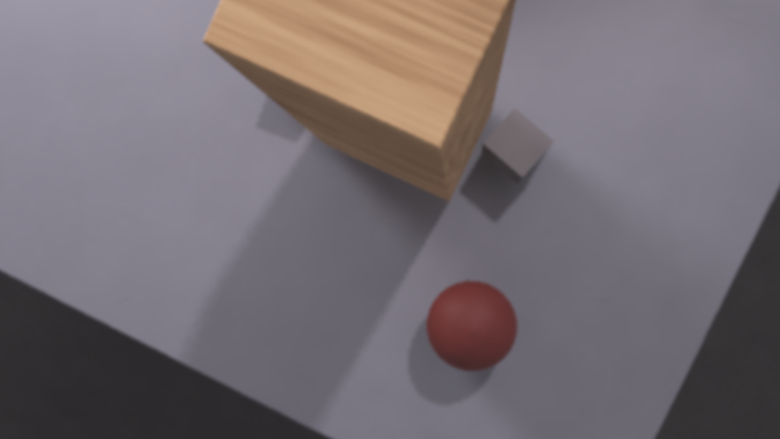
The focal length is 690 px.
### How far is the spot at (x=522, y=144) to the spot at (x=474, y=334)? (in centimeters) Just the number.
11.8

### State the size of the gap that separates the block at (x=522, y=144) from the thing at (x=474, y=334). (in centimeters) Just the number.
6.8

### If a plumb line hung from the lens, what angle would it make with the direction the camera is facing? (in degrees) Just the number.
7

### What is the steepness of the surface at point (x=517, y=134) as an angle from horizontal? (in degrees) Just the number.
0

